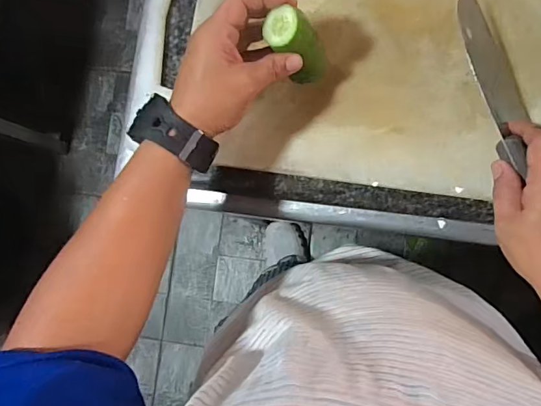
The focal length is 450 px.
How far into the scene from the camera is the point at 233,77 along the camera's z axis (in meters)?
0.349

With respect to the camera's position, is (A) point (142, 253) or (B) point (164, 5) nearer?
(A) point (142, 253)

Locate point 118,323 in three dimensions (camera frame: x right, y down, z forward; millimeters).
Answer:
(-108, 85, 333)

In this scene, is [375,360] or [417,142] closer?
[375,360]

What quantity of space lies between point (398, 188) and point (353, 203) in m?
0.045

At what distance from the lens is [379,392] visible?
236mm

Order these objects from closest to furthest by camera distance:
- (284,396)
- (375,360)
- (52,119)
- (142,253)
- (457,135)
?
(284,396) → (375,360) → (142,253) → (457,135) → (52,119)

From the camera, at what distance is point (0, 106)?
122.5 centimetres

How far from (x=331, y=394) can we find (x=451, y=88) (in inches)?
12.49

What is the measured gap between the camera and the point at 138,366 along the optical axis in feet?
4.433

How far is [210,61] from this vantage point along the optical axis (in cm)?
34.3

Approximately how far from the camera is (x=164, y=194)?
359 millimetres

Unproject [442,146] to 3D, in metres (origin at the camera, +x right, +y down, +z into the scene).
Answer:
(0.164, -0.054, 0.420)

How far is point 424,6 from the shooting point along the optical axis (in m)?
0.436

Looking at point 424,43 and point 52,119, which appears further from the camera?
point 52,119

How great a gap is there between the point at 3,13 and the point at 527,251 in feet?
4.464

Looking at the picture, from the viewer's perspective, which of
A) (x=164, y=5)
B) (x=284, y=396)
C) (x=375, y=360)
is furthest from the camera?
(x=164, y=5)

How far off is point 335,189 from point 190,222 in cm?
96.1

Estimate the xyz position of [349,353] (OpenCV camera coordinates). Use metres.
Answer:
(0.049, 0.092, 0.281)

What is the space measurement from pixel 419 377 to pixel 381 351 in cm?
3.2

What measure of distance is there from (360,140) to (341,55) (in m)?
0.088

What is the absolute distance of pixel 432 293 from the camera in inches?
15.42

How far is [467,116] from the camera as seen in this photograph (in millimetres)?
419
